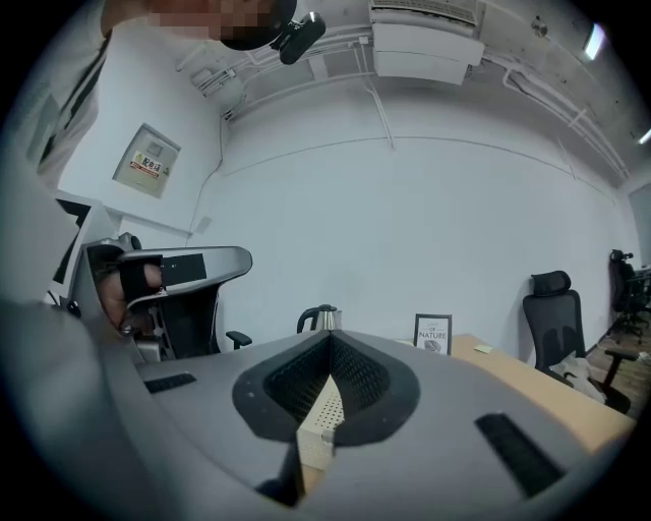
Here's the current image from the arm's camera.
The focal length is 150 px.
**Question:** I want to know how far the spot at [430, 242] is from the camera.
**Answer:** 82.4 centimeters

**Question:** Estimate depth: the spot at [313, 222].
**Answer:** 103.1 centimeters

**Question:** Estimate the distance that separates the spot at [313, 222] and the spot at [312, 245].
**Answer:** 16.3 centimeters

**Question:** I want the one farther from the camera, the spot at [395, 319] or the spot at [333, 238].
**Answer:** The spot at [333, 238]

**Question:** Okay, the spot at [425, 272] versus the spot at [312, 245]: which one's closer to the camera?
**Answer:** The spot at [425, 272]

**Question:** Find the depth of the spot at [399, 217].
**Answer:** 88.9 centimeters

